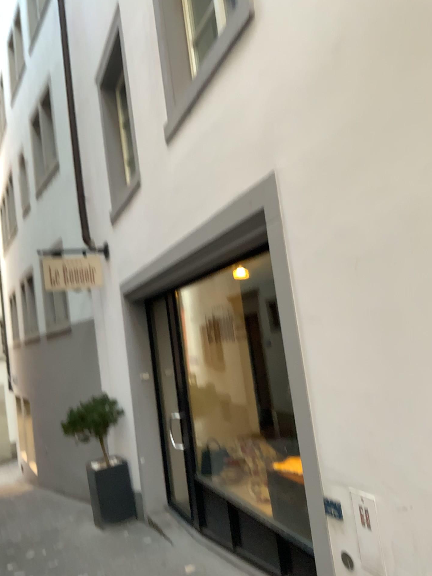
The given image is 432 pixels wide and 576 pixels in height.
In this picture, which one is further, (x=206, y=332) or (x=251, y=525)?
(x=206, y=332)

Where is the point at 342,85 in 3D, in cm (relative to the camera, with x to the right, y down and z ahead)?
(47, -76, 182)

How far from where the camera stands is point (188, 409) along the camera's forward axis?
4.69m

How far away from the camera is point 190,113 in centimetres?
330

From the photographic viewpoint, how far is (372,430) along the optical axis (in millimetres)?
1842

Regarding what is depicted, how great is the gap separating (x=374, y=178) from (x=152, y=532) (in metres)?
4.42

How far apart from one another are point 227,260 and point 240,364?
76.0 inches

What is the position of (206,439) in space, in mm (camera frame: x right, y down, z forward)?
(-90, 1449, 4680)

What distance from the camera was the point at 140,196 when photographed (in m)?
4.48

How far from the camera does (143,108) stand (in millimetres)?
4145

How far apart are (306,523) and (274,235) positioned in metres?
1.78

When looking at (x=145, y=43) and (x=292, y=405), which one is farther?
(x=145, y=43)

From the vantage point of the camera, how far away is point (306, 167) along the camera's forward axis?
2.07 m

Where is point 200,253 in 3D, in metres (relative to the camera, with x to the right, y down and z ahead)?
(-0.11, -0.24, 3.39)

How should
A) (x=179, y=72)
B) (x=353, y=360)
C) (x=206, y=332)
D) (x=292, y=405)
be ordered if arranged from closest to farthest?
(x=353, y=360)
(x=292, y=405)
(x=179, y=72)
(x=206, y=332)

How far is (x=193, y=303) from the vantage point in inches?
189

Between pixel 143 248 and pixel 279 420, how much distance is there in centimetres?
221

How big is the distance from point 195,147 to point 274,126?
3.56ft

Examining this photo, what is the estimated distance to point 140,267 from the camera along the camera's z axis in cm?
454

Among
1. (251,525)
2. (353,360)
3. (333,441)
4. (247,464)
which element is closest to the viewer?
(353,360)

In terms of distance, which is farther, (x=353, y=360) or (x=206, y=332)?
(x=206, y=332)

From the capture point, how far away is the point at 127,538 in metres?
4.80

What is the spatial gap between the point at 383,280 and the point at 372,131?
0.53 meters
